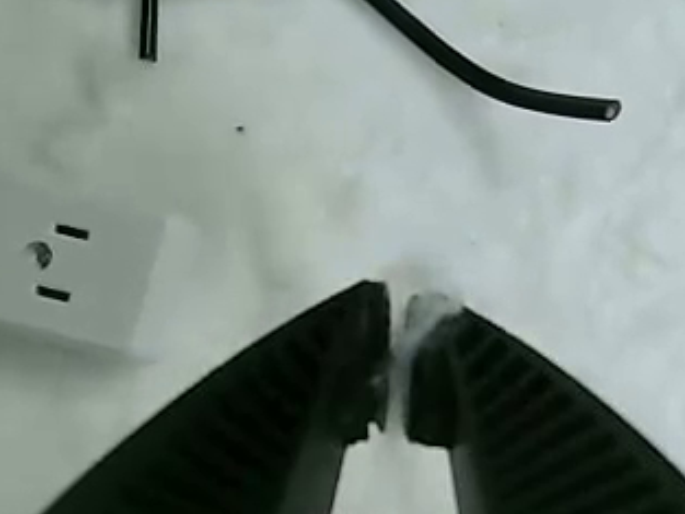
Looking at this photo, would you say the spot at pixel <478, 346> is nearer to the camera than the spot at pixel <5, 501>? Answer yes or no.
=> Yes
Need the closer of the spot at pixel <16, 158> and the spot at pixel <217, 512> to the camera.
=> The spot at pixel <217, 512>, I think.
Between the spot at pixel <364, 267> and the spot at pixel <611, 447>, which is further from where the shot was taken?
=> The spot at pixel <364, 267>, by depth.
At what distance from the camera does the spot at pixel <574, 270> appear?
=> It's about 20.4 cm away.
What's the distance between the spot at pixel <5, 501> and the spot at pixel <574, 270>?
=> About 12.2 cm.
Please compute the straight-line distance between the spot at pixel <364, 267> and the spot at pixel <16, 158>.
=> Straight line: 7.6 cm.
